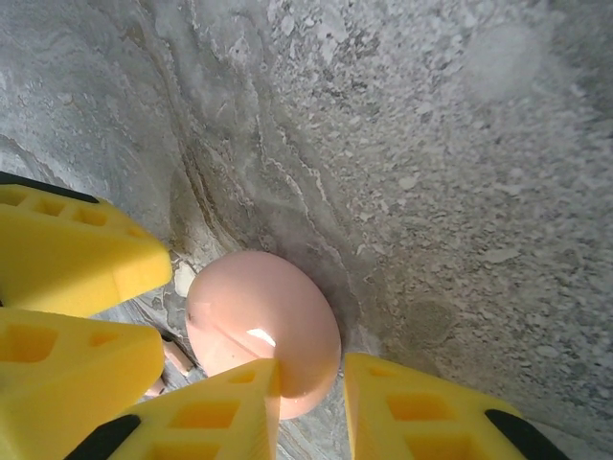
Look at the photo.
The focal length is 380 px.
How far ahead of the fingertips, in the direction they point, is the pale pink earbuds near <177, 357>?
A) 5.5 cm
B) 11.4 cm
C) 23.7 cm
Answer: A) 5.5 cm
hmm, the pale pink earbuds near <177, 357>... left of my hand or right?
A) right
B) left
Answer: B) left
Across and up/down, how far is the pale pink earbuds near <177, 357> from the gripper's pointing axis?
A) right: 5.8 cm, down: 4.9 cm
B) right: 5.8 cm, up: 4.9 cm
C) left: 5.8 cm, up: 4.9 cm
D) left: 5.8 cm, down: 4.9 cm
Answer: D) left: 5.8 cm, down: 4.9 cm
